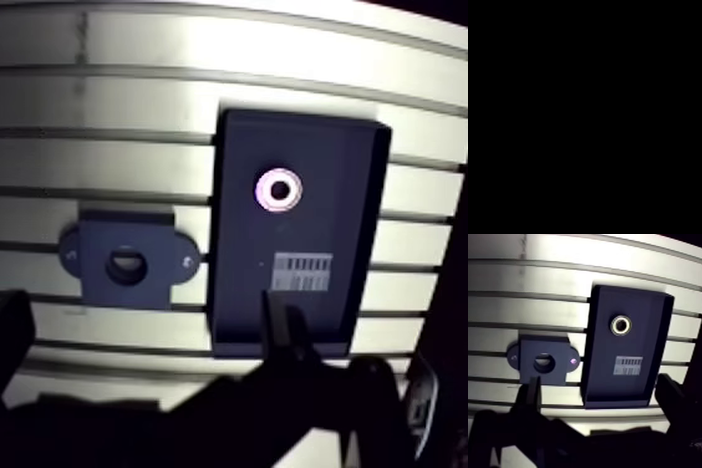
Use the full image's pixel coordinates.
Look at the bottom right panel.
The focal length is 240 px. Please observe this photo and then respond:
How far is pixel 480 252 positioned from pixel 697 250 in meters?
0.359

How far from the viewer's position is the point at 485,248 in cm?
30.3

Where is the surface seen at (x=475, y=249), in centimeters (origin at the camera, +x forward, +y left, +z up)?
(30.0, 15.7, 15.0)

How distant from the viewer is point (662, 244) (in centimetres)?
34.8

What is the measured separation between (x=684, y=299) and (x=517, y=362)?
30.7 cm

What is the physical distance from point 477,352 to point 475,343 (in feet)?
0.060

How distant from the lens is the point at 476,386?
0.388m

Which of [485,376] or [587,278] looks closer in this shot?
[587,278]

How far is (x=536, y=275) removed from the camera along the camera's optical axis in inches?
13.19

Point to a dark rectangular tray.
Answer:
(601, 308)

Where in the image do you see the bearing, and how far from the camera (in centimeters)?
(621, 325), 38.3 centimeters

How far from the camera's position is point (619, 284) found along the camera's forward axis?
1.192ft

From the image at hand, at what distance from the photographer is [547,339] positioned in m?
0.360

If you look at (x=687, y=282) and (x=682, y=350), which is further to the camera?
(x=682, y=350)

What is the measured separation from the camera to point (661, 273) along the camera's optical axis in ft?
1.202

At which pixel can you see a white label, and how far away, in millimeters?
[628,366], 417 millimeters

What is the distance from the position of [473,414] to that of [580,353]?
233 mm

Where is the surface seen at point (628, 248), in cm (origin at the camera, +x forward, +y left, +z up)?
(34.1, -7.0, 15.8)

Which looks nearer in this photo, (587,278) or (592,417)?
(587,278)

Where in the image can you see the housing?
(543, 363)

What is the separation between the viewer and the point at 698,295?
1.293ft
